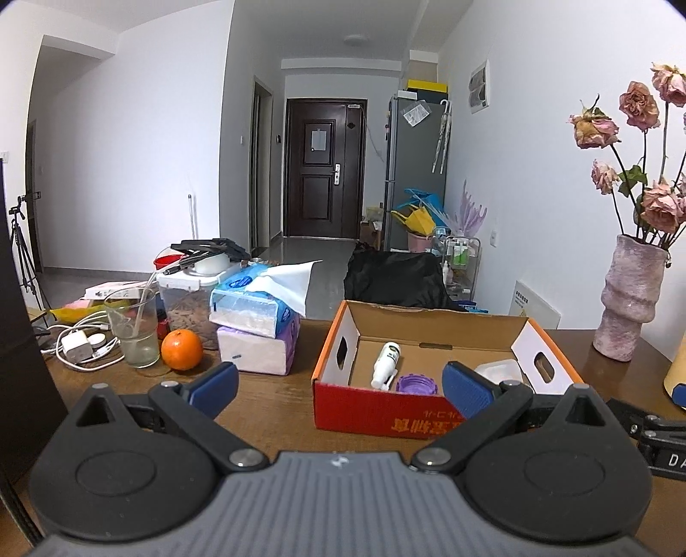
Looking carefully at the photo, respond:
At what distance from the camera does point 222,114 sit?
2272mm

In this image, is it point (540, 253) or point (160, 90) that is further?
point (160, 90)

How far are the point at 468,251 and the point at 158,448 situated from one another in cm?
198.1

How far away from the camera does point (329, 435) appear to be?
0.331 m

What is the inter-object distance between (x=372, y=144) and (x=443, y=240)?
2.809 meters

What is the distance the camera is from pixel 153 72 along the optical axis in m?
2.045

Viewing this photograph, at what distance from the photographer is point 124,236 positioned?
256.8 cm

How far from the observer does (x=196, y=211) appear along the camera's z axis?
98.46 inches

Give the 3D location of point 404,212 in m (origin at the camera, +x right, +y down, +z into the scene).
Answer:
(0.557, -0.647, 2.763)

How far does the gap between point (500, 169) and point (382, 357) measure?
1.660m

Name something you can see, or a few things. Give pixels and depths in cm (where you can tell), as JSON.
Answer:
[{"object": "purple lid", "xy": [417, 384], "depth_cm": 40.2}, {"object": "wooden bench", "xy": [275, 411], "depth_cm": 36.2}, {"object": "glass", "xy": [133, 330]}, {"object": "white spray bottle", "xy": [385, 359], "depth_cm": 43.4}, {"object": "clear plastic container", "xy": [500, 369]}]

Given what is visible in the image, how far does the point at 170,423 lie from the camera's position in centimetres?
7.2

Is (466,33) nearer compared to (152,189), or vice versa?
(466,33)

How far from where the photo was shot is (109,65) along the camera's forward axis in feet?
6.479

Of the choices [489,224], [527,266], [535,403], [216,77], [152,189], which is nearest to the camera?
[535,403]

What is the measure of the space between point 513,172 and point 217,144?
219.1 centimetres

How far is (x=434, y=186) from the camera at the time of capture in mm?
2828

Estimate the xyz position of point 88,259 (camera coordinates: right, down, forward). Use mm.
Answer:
(-2746, -279, 2667)
